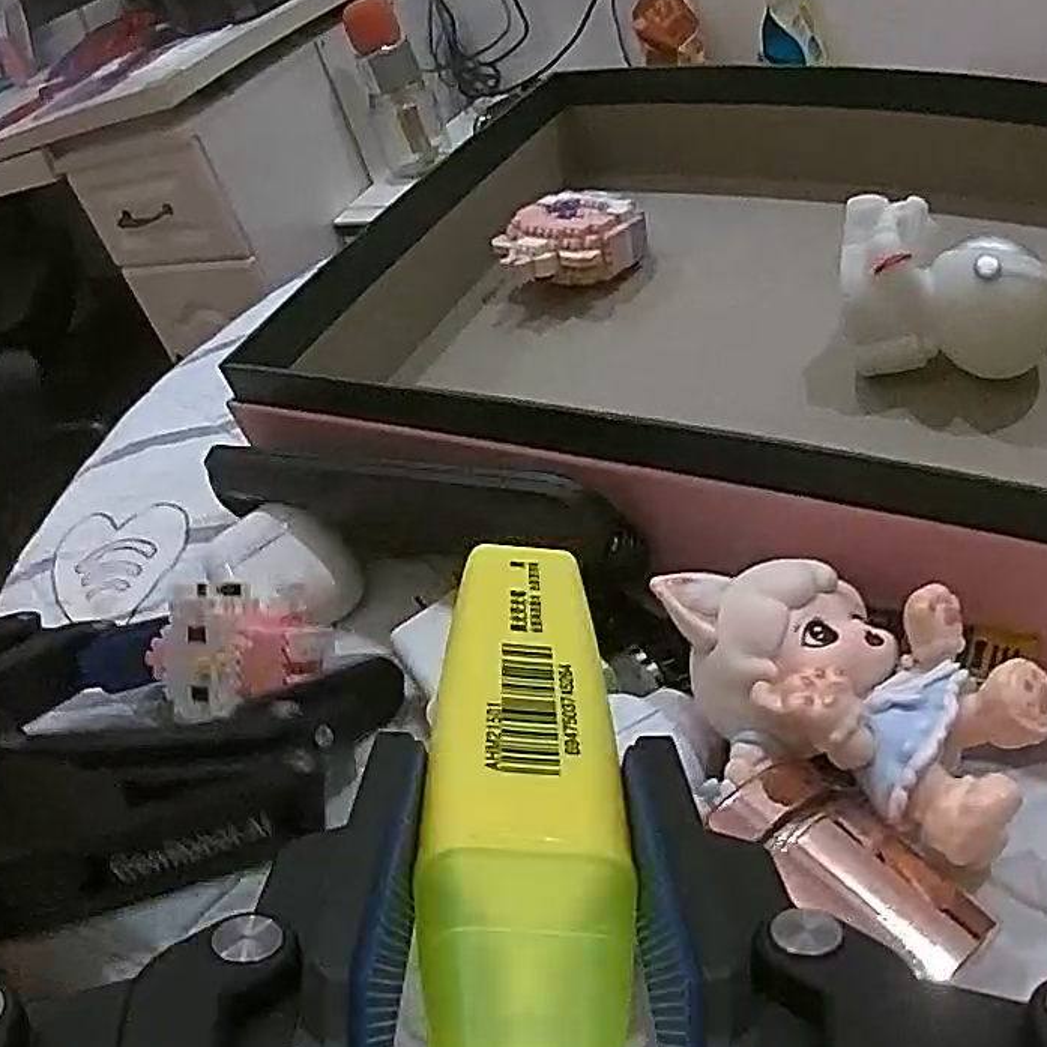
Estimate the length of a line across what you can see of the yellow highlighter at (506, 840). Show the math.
Physical size ≈ 2.3 cm
Opposite edges: (419, 840), (628, 840)
Size in the image = 628 − 419 = 209 px
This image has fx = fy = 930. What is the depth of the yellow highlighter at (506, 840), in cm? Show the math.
Depth = focal length × physical size ÷ size in the image = 930 × 2.3 ÷ 209 = 10.2 cm
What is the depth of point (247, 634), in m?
0.233
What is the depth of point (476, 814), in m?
0.100
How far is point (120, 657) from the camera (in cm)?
24.7
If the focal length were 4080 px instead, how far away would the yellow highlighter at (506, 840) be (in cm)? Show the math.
Depth = focal length × physical size ÷ size in the image = 4080 × 2.3 ÷ 209 = 44.9 cm
